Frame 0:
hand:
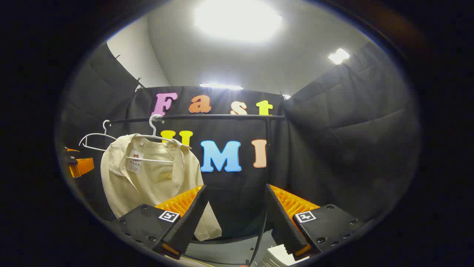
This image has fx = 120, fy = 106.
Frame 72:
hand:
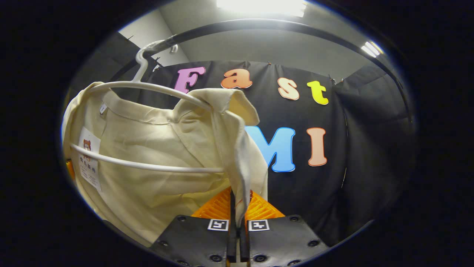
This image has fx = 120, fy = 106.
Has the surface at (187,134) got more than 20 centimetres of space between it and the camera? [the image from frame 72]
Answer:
No
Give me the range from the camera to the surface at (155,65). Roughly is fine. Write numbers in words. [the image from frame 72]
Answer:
Eighty-two centimetres
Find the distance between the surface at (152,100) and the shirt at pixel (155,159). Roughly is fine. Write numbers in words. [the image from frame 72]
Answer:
One hundred one centimetres
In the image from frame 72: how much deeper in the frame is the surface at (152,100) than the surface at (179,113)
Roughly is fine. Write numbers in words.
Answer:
Sixty-six centimetres
